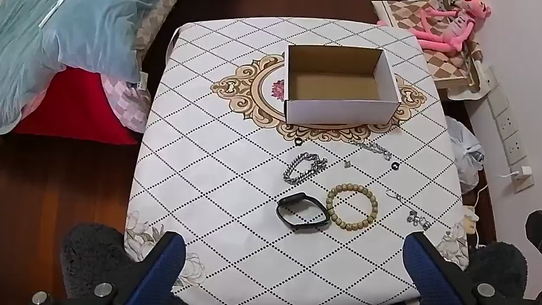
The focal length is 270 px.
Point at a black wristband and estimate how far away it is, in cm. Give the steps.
Position in the image: (294, 199)
Endpoints: (279, 218), (323, 205)
Apparent size = √((323 - 279)² + (218 - 205)²) = 46 px
Real size ≈ 6.7 cm
Distance from the camera = focal length × real size / apparent size = 270 × 6.7 / 46 = 39.3 cm
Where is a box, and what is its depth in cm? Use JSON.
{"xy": [330, 84], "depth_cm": 47.5}
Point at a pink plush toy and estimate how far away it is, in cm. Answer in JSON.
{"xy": [474, 10], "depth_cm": 67.0}
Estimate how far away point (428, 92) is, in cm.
48.1
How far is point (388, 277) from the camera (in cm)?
34.6
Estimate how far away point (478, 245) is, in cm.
73.5
